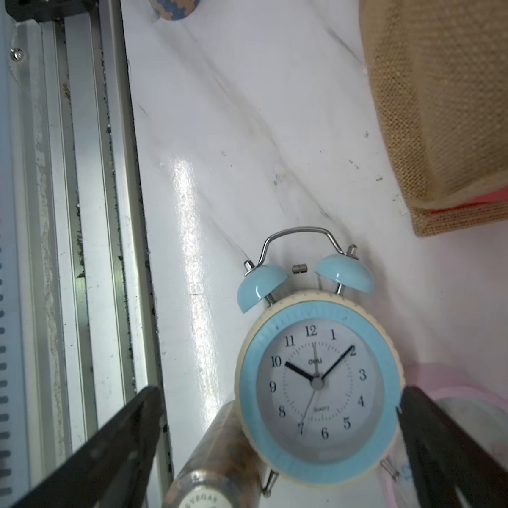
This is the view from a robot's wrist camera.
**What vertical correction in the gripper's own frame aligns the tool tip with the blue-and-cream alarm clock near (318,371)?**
Down 3.1 cm.

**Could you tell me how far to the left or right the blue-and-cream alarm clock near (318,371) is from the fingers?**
Right 1.9 cm.

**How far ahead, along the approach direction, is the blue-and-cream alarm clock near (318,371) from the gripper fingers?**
4.0 cm.

